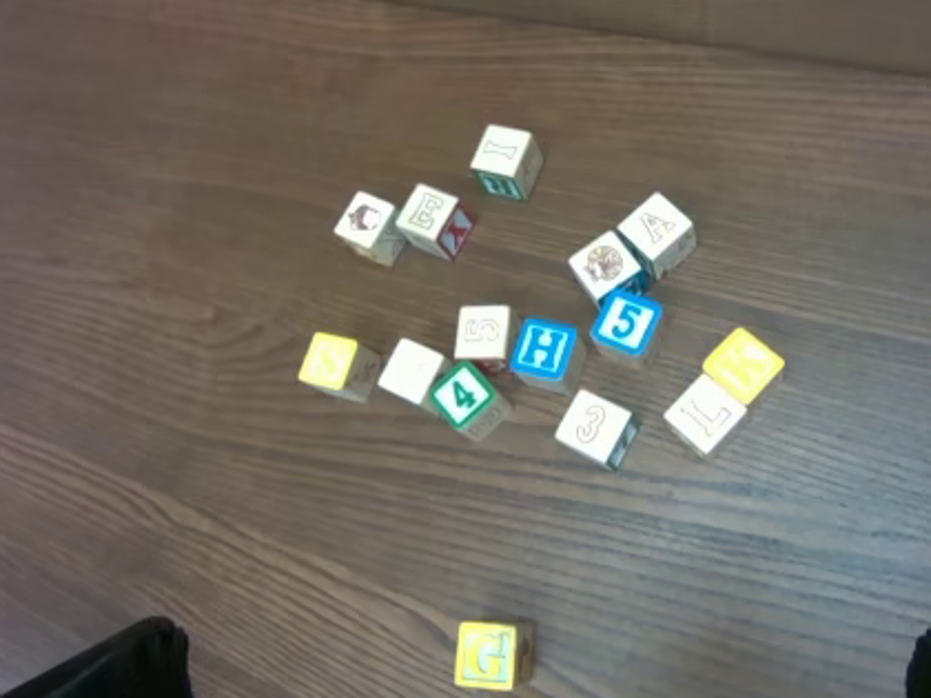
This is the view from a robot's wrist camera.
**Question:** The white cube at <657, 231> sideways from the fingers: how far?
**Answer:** Measured left/right from the fingertips, the white cube at <657, 231> sits 4.7 cm right.

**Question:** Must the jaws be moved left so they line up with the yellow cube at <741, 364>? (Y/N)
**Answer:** N

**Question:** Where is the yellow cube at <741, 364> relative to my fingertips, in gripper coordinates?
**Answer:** The TCP reaches the yellow cube at <741, 364> after a tool-frame translation of 8.5 cm right, 6.3 cm down and 25.9 cm forward.

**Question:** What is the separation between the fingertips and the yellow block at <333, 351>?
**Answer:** Right now, the yellow block at <333, 351> is 35.2 cm from the gripper tips.

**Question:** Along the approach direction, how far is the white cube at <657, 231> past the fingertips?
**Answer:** Looking down the gripper's axis, the fingertips are behind the white cube at <657, 231> by 31.8 cm.

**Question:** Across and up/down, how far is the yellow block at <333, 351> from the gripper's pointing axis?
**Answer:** In the gripper's frame, pointing the fingers straight at the yellow block at <333, 351> calls for a shift of 13.6 cm left and 7.8 cm down.

